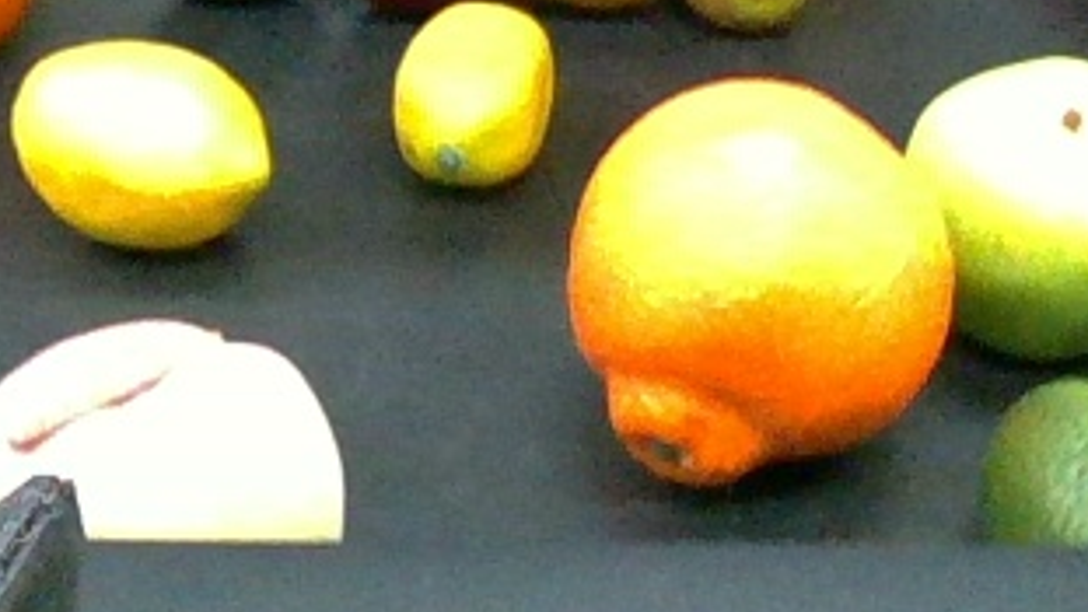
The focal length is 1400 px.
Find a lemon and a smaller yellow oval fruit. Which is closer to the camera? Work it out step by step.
Lemon: pixel (141, 141), depth ≈ 42.4 cm
Smaller yellow oval fruit: pixel (477, 92), depth ≈ 47.0 cm
Comparison: 42.4 < 47.0
Answer: lemon
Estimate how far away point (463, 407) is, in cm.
37.6
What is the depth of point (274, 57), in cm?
57.0
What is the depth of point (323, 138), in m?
0.51
